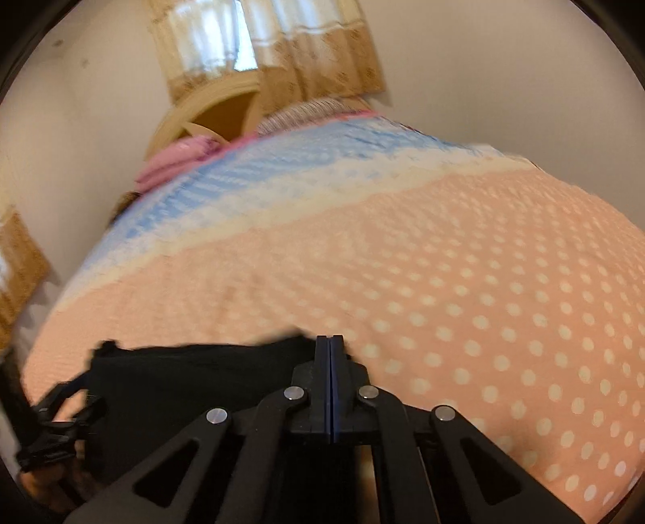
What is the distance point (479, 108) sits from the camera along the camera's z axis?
1.085 metres

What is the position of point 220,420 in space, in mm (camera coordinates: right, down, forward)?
(-32, 43, 61)

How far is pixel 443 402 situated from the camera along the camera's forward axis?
0.113 m

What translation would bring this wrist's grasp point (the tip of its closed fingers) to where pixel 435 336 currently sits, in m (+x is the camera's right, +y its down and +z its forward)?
(0.069, 0.001, 0.013)

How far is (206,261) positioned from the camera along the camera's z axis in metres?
0.338

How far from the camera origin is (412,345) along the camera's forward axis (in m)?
0.145

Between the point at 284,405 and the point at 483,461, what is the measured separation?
0.064 metres

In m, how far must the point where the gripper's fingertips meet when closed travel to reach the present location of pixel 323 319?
0.053

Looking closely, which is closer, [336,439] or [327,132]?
[336,439]

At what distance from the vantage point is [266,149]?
2.949 ft

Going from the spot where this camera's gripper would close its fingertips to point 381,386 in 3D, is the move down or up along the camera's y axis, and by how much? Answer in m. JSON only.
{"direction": "down", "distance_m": 0.028}

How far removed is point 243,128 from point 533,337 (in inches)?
76.12

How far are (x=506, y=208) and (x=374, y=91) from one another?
1.768m

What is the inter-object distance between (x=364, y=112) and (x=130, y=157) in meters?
1.952

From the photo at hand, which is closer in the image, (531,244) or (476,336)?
(476,336)

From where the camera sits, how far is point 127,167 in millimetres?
1504

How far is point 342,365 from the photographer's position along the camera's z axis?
0.094 meters

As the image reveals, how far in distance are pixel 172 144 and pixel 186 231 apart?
1.358m

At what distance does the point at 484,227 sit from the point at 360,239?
0.427 feet

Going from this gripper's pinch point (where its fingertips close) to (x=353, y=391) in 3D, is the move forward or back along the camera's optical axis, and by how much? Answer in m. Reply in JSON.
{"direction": "back", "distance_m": 0.048}

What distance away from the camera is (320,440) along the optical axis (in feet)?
0.214

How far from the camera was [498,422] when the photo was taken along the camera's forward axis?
89 millimetres

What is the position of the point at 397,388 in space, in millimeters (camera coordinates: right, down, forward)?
(42, 64, 130)

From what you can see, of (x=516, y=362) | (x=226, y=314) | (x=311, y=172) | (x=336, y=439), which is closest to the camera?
(x=336, y=439)

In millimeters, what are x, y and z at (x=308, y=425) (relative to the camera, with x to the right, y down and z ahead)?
(-5, 46, 68)

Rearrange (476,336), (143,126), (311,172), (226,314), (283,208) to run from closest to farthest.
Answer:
(476,336)
(226,314)
(283,208)
(311,172)
(143,126)

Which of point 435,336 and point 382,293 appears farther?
point 382,293
